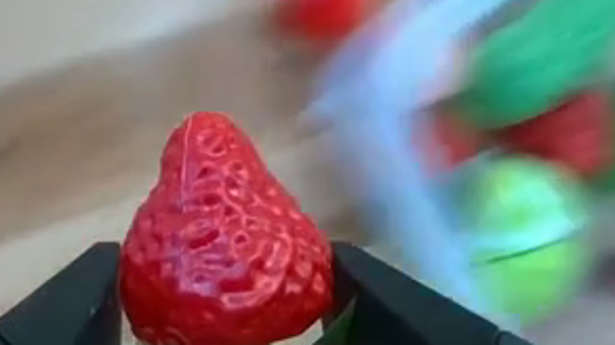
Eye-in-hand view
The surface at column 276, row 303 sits 9.1 cm from the camera.
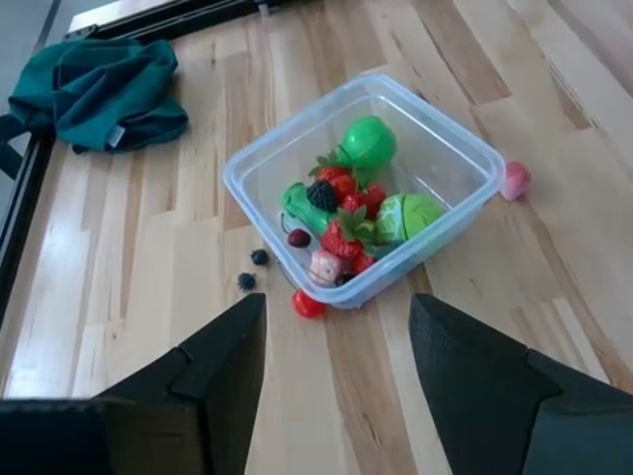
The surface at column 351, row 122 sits 39.2 cm from the camera.
